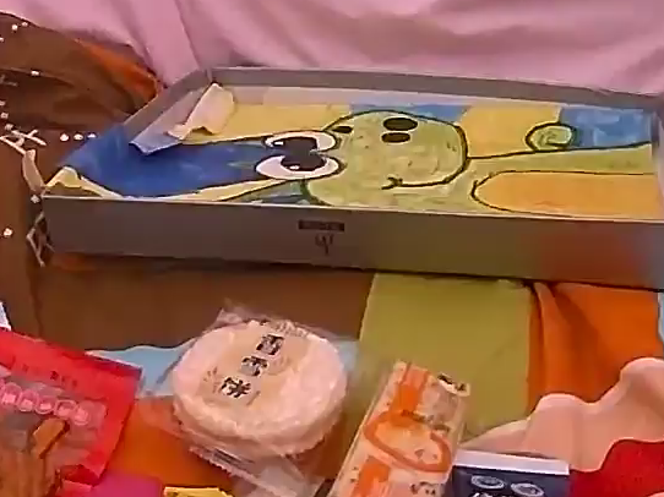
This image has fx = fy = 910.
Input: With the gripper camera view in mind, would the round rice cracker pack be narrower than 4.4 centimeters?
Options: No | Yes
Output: No
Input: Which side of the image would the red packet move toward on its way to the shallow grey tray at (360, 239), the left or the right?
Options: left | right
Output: right
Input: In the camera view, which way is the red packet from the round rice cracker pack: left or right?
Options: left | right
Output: left
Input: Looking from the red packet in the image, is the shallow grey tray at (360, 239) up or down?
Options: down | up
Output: up
